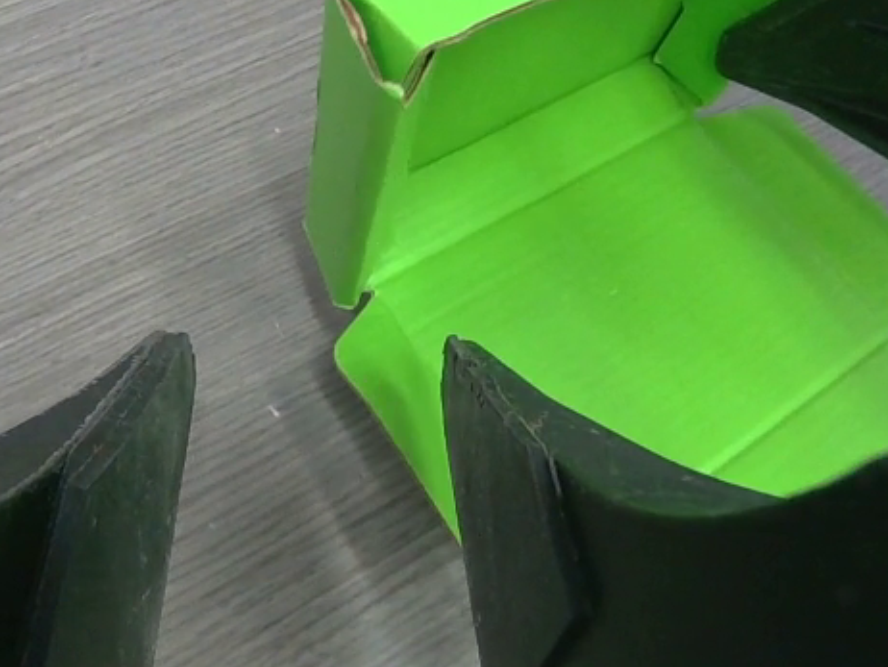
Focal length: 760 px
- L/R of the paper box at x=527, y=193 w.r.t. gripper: Right
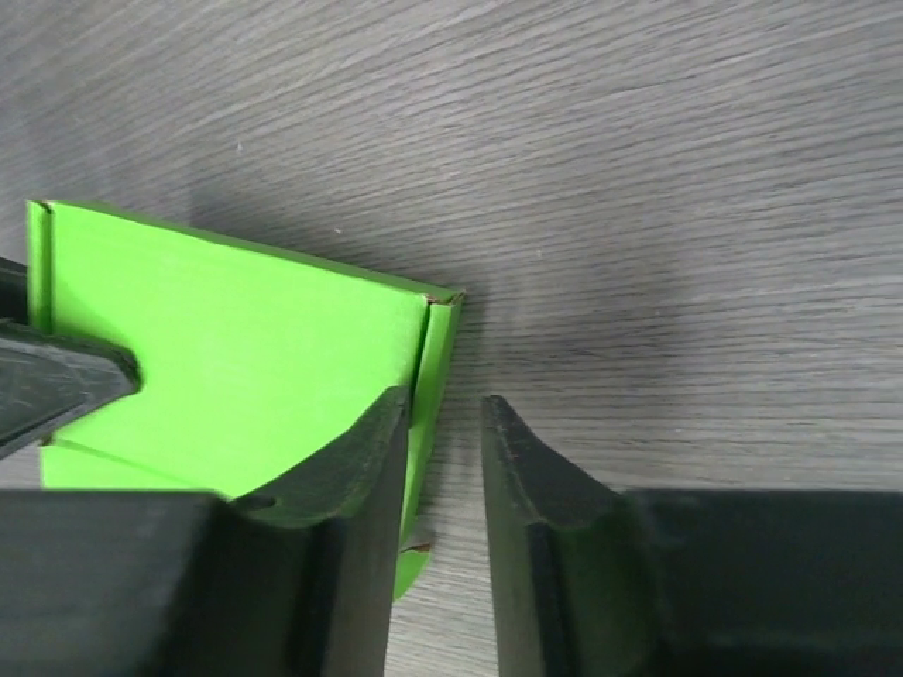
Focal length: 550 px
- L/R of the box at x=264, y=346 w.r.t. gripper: Left
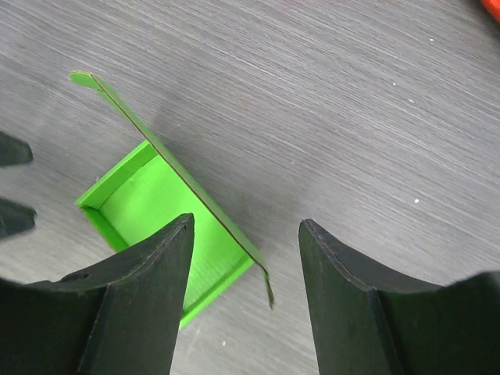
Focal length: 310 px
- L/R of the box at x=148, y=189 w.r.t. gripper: Left
